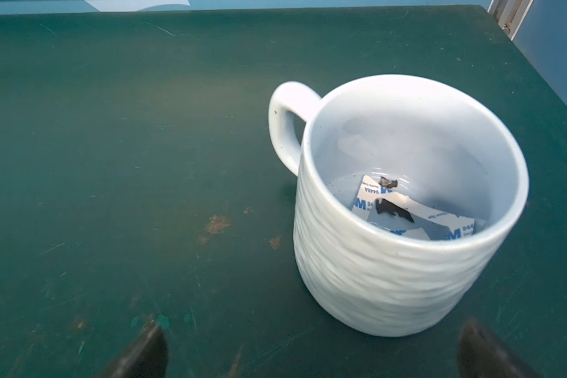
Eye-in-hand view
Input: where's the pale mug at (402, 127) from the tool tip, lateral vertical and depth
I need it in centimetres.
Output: Right: 5.7 cm; up: 2.7 cm; forward: 10.1 cm
